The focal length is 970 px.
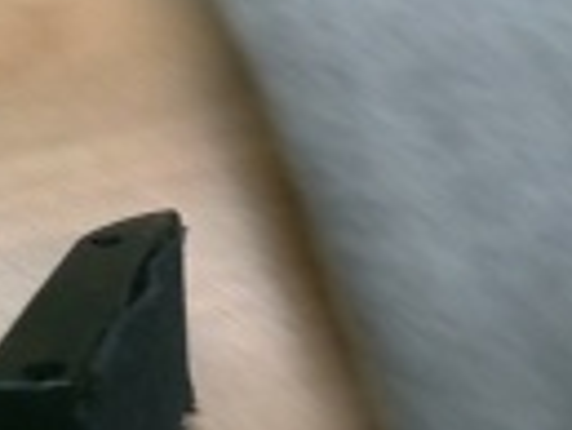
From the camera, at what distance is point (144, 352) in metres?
0.080

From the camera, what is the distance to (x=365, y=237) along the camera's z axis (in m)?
0.118

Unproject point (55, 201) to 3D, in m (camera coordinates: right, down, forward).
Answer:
(-0.027, -0.002, 0.117)

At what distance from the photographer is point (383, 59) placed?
0.132 m

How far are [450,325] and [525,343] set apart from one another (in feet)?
0.046

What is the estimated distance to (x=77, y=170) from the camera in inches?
4.70

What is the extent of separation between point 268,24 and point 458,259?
4.2 cm

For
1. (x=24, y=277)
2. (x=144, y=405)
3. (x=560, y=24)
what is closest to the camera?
(x=144, y=405)

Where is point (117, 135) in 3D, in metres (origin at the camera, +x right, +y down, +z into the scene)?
(-0.021, -0.010, 0.122)

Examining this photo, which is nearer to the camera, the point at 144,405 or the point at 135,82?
the point at 144,405

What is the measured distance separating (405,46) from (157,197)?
0.135 ft

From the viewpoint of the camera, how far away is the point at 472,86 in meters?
0.129

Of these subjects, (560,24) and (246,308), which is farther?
(560,24)

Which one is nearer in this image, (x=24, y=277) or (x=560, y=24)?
(x=24, y=277)

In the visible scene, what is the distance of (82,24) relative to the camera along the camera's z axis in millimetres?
129

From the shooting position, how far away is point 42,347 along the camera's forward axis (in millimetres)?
72

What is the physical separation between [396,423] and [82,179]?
48mm

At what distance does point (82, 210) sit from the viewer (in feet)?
0.384

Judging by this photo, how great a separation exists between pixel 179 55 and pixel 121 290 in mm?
57

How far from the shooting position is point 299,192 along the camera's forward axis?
12.3 cm

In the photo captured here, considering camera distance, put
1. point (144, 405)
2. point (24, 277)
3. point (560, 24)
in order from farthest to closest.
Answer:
point (560, 24) > point (24, 277) > point (144, 405)

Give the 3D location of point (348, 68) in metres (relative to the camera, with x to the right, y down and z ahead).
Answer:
(0.009, -0.020, 0.130)

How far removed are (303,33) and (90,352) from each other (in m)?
0.072
